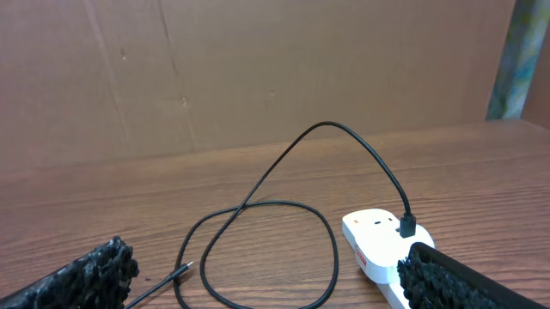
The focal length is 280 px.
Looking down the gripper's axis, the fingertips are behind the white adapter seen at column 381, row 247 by 0.127 m.
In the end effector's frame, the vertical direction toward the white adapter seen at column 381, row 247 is down.
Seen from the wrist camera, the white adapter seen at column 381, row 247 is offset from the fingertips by 0.100 m to the right.
